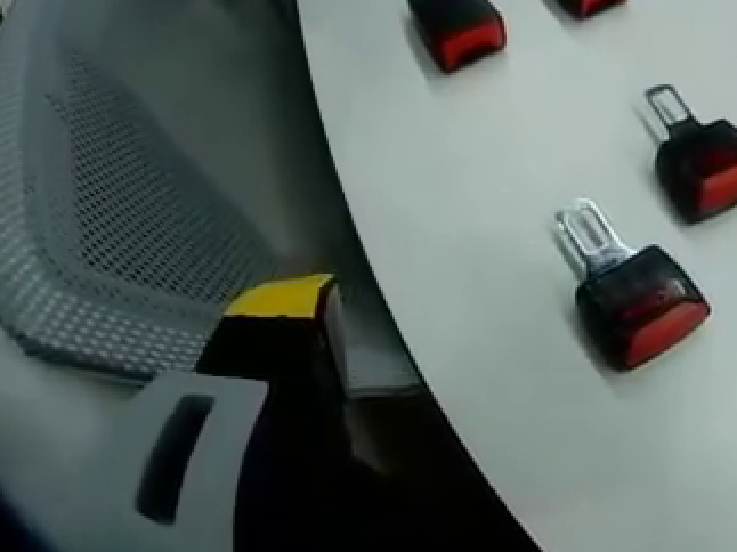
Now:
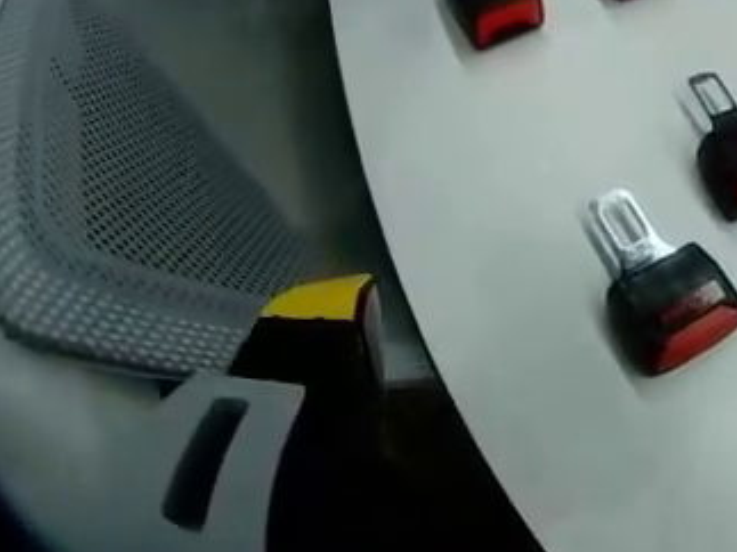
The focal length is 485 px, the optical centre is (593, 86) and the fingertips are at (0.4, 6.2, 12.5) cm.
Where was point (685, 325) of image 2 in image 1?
[650, 321]
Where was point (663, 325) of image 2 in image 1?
[629, 322]
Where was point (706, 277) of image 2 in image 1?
[667, 276]
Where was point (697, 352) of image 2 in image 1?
[664, 347]
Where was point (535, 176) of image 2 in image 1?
[503, 190]
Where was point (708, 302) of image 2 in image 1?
[670, 299]
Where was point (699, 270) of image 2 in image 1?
[660, 270]
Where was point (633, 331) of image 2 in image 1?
[602, 330]
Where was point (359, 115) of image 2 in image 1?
[334, 139]
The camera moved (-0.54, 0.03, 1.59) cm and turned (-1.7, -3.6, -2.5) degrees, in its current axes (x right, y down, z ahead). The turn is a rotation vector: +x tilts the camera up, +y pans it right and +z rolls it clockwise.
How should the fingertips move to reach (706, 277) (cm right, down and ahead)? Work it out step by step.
Match in image 1: (667, 276)
Lens distortion: too large to triangulate
Depth ~ 20.2 cm
Right of the camera ~ 5.1 cm
Down from the camera ~ 8.6 cm
From the fingertips = (right, down, depth) - fingertips = (5.1, 8.6, 20.2) - (0.4, 6.2, 12.5) = (4.7, 2.4, 7.7) cm
Is that point where the fingertips would close? no
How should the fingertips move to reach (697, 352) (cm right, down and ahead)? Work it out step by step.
Match in image 1: (664, 347)
Lens distortion: too large to triangulate
Depth ~ 18.9 cm
Right of the camera ~ 4.6 cm
Down from the camera ~ 11.9 cm
From the fingertips = (right, down, depth) - fingertips = (4.6, 11.9, 18.9) - (0.4, 6.2, 12.5) = (4.2, 5.7, 6.4) cm
Is that point where the fingertips would close? no
